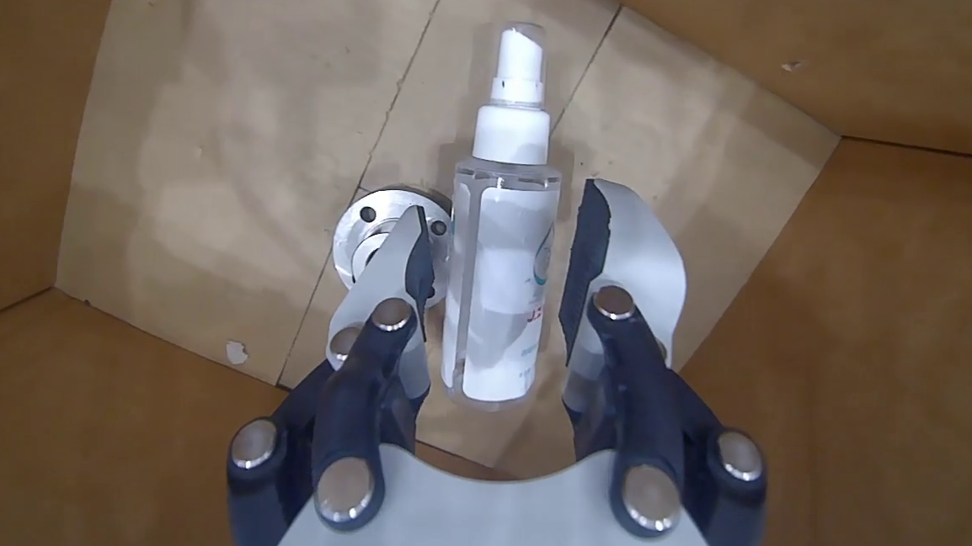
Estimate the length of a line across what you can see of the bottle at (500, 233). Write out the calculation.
Physical span ≈ 13.3 cm
Edges: (478, 406), (527, 24)
Apparent span = √((527 - 478)² + (406 - 24)²) = 385 px
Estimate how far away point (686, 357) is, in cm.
19.3
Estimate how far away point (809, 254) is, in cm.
15.7
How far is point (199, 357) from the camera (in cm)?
18.5
